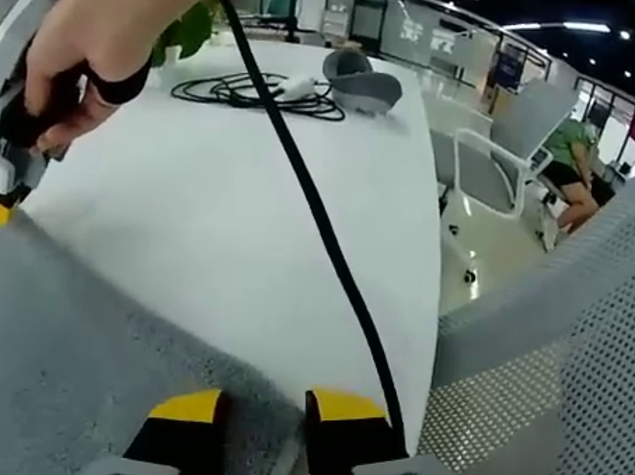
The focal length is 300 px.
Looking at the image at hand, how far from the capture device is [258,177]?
0.880ft

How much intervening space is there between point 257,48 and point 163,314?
1193 mm

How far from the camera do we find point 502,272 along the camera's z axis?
1.512 metres

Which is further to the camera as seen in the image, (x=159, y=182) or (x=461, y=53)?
(x=461, y=53)

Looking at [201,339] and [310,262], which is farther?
[310,262]

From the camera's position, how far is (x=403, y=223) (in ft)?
0.832

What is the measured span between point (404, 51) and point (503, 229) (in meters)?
4.935

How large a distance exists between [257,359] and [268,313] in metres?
0.030

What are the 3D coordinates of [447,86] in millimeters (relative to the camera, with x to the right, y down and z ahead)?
(2495, -2806, 4635)

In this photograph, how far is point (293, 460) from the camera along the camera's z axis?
0.106m

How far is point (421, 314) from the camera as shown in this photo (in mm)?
184

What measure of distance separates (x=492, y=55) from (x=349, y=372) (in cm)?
658.4

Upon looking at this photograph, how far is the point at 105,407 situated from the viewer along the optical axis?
9.8 centimetres

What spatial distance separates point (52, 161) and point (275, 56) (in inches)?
31.77

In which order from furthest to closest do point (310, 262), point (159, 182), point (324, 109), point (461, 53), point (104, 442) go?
point (461, 53) > point (324, 109) > point (159, 182) > point (310, 262) > point (104, 442)

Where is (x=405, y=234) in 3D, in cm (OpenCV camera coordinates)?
(7.4, -0.3, 24.3)

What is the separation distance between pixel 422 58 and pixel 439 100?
16.242 ft

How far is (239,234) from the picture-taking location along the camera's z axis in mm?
206

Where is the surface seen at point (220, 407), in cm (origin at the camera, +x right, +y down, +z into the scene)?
(-3.3, 6.0, 9.0)

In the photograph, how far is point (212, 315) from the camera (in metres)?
0.154

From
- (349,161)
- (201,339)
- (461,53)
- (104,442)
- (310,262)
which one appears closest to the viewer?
(104,442)

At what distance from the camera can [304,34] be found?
2.592 m
